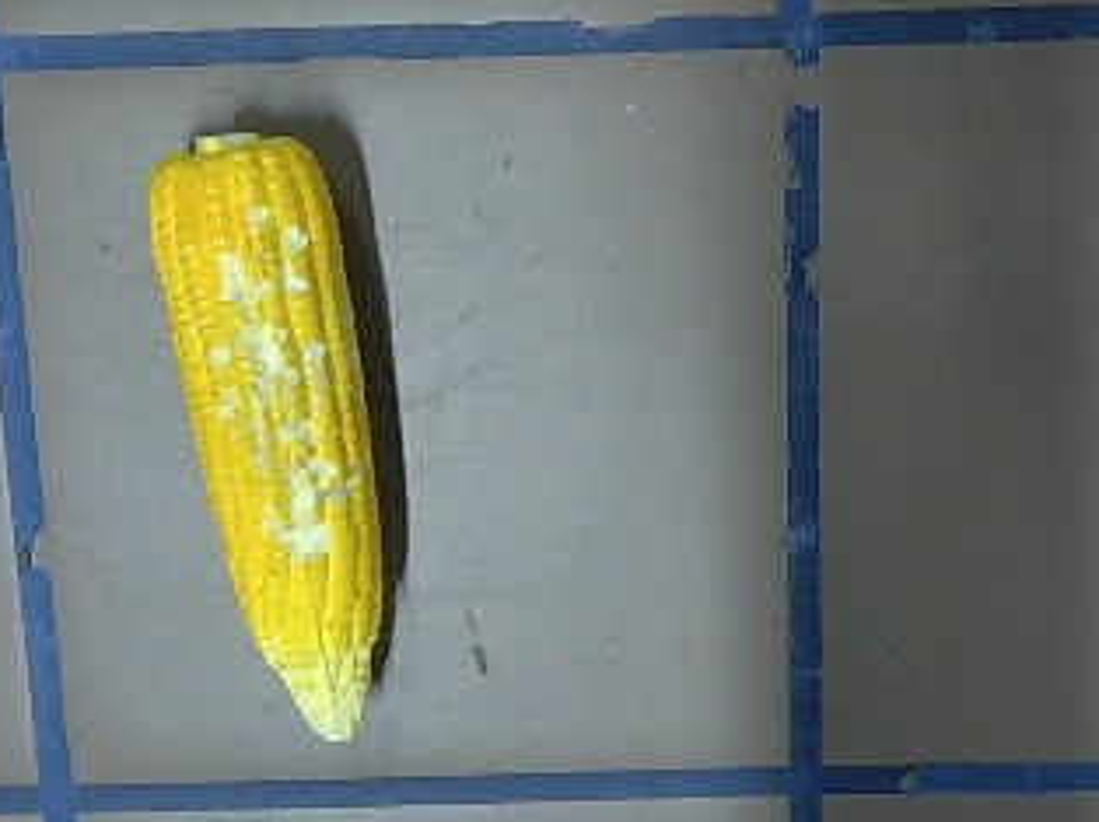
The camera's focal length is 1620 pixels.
The corn has a width of 1.9 in.
The maximum extent of the corn is roughly 7.4 in.
